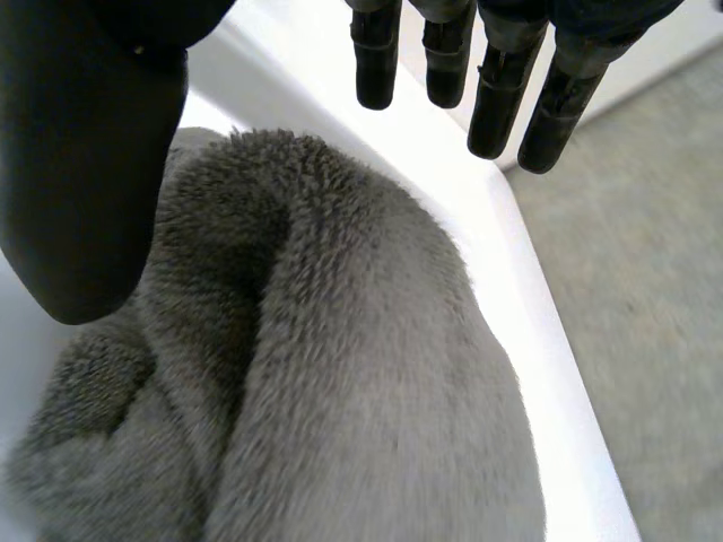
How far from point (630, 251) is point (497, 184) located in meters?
0.24

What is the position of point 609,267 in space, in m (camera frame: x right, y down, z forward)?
(0.396, 0.000, 0.696)

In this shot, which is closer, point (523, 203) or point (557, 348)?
point (557, 348)

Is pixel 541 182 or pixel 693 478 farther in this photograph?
pixel 541 182

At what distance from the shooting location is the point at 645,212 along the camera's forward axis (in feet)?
2.26

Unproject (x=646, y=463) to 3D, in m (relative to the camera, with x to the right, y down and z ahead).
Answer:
(0.375, 0.255, 0.572)

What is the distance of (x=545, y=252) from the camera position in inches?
30.73

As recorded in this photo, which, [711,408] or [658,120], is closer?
[711,408]

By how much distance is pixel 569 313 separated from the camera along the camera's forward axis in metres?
0.71

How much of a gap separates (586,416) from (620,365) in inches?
3.66

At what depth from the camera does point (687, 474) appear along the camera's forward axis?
1.773ft

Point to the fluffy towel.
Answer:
(362, 373)

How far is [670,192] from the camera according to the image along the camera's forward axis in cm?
67.4

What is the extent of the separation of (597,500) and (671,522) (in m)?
0.12

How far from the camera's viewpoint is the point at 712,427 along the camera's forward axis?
54.0 cm

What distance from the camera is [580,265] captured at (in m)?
0.73

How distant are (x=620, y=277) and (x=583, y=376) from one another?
16.3cm

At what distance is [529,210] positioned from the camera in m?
0.83
